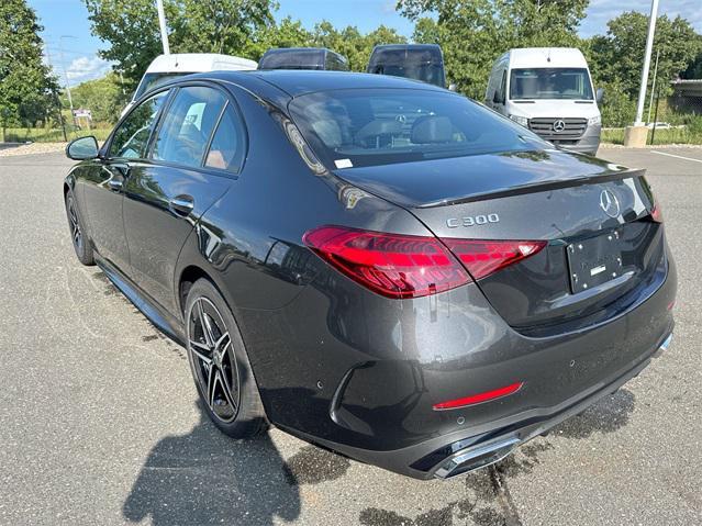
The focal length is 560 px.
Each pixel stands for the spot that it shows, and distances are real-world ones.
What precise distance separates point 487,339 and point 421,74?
44.1 feet

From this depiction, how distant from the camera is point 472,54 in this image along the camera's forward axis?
30212 mm

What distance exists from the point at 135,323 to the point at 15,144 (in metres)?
22.9

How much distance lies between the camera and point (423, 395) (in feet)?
5.80

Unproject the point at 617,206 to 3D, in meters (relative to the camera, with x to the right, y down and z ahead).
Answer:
(1.02, -0.21, 2.16)

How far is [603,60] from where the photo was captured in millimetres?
52321

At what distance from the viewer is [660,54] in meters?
54.4

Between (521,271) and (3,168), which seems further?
(3,168)

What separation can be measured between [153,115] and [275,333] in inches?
80.3

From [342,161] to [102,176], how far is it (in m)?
2.44

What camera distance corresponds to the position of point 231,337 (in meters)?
2.40

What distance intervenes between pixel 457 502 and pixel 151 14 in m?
28.9

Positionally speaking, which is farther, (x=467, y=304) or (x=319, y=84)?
(x=319, y=84)

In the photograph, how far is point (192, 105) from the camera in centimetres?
307

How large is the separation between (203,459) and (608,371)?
1.74 m

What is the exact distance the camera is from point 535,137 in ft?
9.68

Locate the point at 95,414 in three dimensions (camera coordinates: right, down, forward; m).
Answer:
(-1.31, 0.78, 2.89)

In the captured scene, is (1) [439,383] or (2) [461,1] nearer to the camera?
(1) [439,383]

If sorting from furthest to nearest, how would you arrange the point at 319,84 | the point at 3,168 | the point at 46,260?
1. the point at 3,168
2. the point at 46,260
3. the point at 319,84

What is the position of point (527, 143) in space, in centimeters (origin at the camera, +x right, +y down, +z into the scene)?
(87, -59, 277)

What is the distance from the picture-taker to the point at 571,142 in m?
11.7

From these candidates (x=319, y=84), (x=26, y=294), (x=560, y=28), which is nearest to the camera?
(x=319, y=84)

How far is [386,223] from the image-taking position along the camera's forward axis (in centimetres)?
179
